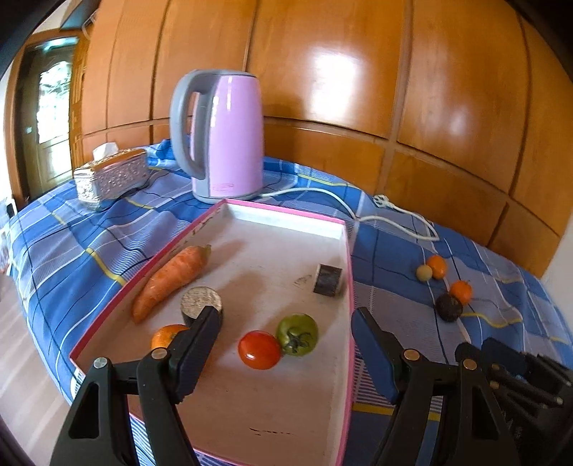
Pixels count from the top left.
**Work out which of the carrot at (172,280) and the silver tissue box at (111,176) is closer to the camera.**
The carrot.

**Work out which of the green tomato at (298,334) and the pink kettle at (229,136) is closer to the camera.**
The green tomato.

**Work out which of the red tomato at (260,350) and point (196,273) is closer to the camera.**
The red tomato at (260,350).

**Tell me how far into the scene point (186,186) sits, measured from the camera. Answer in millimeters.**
Approx. 438 millimeters.

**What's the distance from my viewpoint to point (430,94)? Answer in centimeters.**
Approx. 32.2 centimeters.

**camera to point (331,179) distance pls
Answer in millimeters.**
Approx. 503 millimeters.

